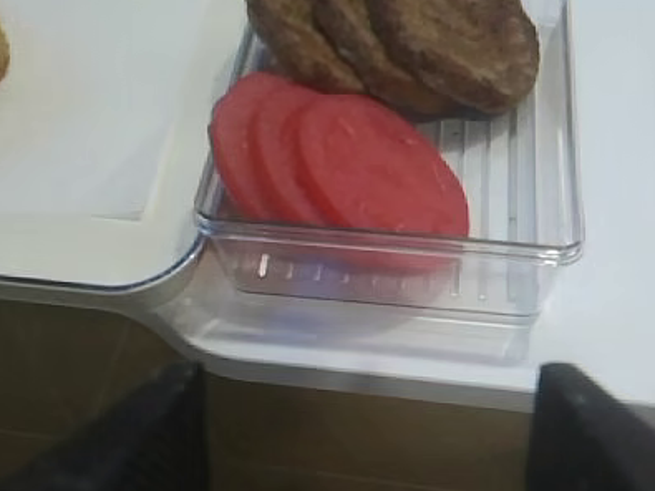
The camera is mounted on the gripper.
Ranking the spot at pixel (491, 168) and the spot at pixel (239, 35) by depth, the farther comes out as the spot at pixel (239, 35).
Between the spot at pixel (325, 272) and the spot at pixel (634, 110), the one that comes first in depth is the spot at pixel (325, 272).
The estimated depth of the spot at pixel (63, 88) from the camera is 38.7 centimeters.
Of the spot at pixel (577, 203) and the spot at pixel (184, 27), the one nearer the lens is the spot at pixel (577, 203).
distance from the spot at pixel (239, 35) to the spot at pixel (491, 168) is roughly 14.0 centimeters
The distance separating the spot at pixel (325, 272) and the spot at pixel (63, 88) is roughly 17.2 centimeters.
